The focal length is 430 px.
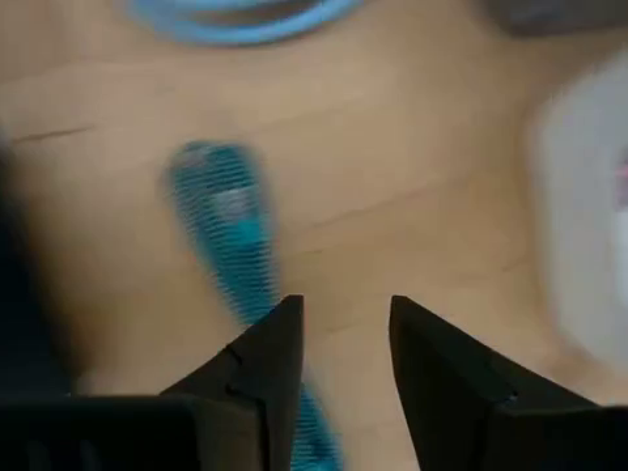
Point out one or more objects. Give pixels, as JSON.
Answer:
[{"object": "teal braided USB cable", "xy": [230, 229]}]

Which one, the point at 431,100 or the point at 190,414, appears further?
the point at 431,100

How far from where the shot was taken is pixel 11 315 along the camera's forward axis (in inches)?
6.10

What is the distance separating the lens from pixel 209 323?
0.180m

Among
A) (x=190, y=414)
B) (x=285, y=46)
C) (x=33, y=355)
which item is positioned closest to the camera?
(x=190, y=414)

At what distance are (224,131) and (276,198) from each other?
0.035 meters

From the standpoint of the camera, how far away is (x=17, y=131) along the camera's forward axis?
0.545 feet

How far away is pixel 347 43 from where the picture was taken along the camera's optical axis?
0.183 metres

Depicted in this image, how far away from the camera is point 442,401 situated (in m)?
0.073

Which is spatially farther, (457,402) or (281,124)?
(281,124)

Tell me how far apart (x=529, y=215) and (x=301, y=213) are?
107 mm

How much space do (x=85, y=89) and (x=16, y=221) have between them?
2.36 inches

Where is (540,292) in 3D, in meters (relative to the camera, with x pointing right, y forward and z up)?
(0.107, 0.201, -0.027)

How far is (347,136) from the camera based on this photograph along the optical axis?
0.185 meters

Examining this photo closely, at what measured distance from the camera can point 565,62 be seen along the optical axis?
197 millimetres

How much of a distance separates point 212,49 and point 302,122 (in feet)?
0.157

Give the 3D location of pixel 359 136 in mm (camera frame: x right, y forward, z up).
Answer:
(20, 185, 43)

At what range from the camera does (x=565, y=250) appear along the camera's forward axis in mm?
188
